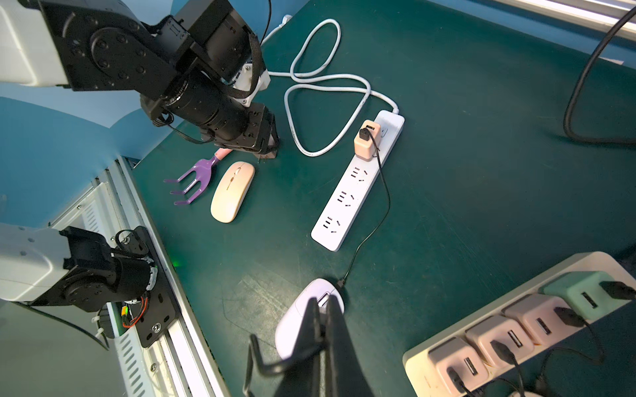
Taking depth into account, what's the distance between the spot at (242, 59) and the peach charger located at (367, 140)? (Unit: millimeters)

About 187 millimeters.

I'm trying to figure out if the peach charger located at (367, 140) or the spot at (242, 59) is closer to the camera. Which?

The spot at (242, 59).

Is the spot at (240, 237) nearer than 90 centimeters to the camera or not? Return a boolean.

True

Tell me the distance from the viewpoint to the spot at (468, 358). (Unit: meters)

About 0.206 meters.

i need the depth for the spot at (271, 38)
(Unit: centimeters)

About 58.4 centimeters.

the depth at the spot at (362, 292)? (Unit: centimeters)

About 31.4 centimeters.

